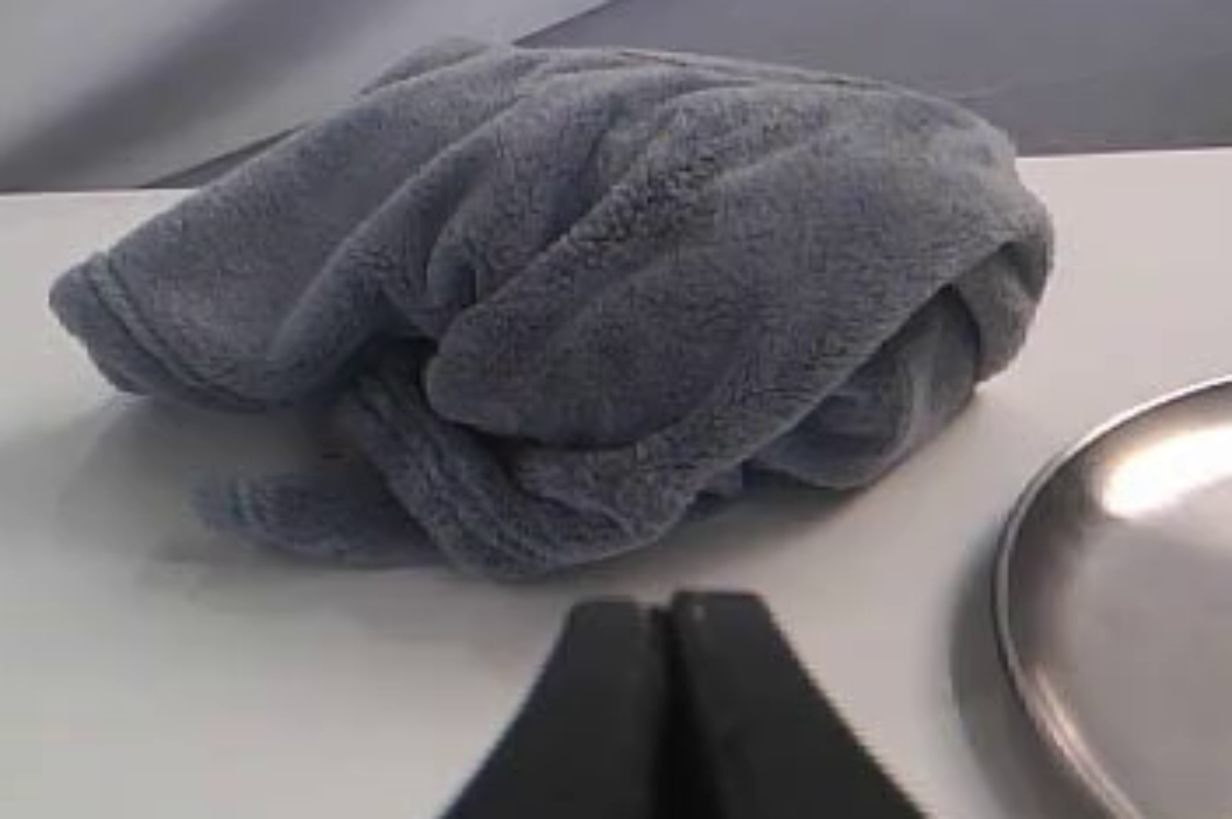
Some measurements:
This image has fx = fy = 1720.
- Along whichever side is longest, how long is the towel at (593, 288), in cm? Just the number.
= 23.9
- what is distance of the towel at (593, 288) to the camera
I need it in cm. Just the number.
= 41.7
